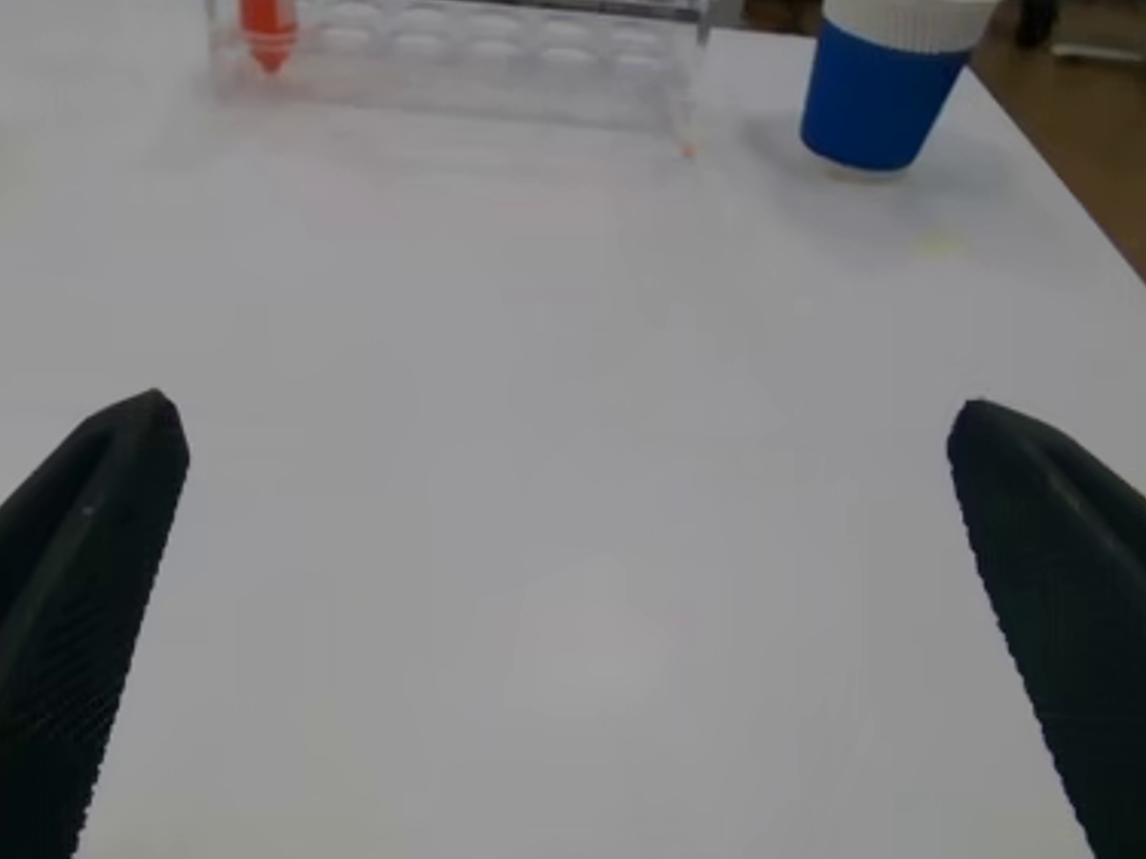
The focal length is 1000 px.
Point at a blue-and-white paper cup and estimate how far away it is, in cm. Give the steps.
Pixel: (912, 1)
Edge pixels: (819, 42), (956, 77)
Size in pixels = √((956 - 819)² + (77 - 42)²) = 141 px
Physical size ≈ 6.3 cm
Distance = focal length · physical size / size in pixels = 1000 · 6.3 / 141 = 44.7 cm
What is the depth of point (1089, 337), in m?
0.413
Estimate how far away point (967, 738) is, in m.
0.269
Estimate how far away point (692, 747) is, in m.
0.260
